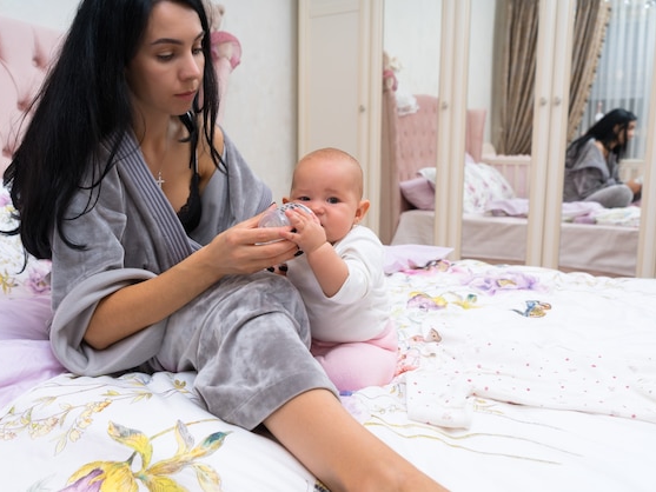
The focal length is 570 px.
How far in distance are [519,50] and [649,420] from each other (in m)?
2.31

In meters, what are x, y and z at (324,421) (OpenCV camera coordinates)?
(0.00, 0.22, 0.70)

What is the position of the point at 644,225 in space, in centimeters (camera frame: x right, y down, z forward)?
(146, -10, 266)

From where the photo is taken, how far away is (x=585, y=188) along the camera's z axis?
9.14 feet

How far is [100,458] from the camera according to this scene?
691 millimetres

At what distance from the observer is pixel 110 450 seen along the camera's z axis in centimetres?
69

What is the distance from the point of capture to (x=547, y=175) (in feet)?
9.29

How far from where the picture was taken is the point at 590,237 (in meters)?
2.76

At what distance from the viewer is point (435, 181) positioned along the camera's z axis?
10.1ft

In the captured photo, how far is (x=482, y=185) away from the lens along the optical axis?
2997mm

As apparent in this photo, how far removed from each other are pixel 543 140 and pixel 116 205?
237 centimetres

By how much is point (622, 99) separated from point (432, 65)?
0.92 metres

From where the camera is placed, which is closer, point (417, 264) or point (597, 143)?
point (417, 264)

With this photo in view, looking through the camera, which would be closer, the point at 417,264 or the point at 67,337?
the point at 67,337

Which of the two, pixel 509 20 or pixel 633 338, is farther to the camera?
pixel 509 20

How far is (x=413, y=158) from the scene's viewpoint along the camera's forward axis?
311 centimetres

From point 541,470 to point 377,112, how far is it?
2684mm

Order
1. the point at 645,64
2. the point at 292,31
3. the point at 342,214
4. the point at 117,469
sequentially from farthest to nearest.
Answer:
the point at 292,31, the point at 645,64, the point at 342,214, the point at 117,469

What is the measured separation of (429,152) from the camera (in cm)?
307

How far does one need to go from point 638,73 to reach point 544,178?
0.61 meters

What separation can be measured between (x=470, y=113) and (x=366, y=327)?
7.25 ft

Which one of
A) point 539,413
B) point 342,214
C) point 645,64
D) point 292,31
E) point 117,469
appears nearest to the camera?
point 117,469

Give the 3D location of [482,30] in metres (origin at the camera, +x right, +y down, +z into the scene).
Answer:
(0.78, -1.09, 2.89)
